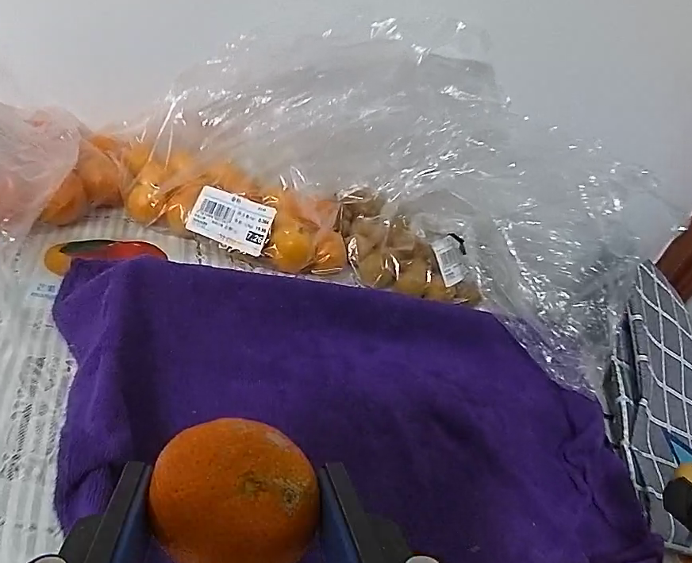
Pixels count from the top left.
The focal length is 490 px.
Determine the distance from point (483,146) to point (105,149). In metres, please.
Roughly 0.292 m
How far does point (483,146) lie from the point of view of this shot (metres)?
Roughly 0.369 m
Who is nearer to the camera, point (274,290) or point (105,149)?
Point (274,290)
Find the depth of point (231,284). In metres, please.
Roughly 0.272 m
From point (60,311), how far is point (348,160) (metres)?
Roughly 0.244 m
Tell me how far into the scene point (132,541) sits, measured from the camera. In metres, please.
Roughly 0.078 m
